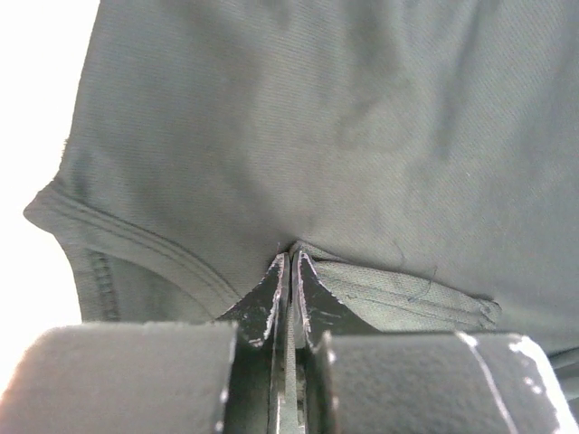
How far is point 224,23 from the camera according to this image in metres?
0.104

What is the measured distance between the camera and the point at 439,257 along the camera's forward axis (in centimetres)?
16.7

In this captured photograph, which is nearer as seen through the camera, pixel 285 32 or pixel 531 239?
pixel 285 32

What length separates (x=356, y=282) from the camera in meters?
0.158

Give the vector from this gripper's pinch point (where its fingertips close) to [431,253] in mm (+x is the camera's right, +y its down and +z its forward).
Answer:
(66, -2, 16)

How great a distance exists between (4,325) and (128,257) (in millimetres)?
56

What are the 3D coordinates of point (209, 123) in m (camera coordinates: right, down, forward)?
(-0.028, -0.031, 0.115)

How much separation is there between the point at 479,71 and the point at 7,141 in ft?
0.544

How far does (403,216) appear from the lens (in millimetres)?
150

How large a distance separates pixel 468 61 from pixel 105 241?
14.6 centimetres

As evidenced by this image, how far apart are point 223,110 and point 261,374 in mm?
89

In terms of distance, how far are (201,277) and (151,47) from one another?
0.262 ft

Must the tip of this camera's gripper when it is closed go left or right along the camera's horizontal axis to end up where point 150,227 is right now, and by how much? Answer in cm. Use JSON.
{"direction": "left", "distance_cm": 4.8}

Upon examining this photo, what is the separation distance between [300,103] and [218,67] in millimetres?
29

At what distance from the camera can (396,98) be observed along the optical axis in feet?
0.428

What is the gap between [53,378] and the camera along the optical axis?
0.102ft

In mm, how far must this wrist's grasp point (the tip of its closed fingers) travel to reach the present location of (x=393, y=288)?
53

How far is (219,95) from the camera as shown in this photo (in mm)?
112

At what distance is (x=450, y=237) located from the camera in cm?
16.4

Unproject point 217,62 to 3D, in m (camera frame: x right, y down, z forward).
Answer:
(-0.024, -0.048, 0.108)

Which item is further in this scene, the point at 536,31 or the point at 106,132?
the point at 536,31

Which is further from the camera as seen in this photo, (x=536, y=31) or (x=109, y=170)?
(x=536, y=31)

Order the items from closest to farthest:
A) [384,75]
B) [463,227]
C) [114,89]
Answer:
[114,89]
[384,75]
[463,227]

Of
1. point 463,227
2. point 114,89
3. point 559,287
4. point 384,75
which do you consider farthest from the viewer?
point 559,287

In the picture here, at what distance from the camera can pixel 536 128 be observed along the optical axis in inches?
6.15

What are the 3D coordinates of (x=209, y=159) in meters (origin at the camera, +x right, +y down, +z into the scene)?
(-0.029, -0.020, 0.119)

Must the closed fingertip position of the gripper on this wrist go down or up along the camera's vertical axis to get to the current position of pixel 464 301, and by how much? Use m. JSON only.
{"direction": "down", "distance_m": 0.026}
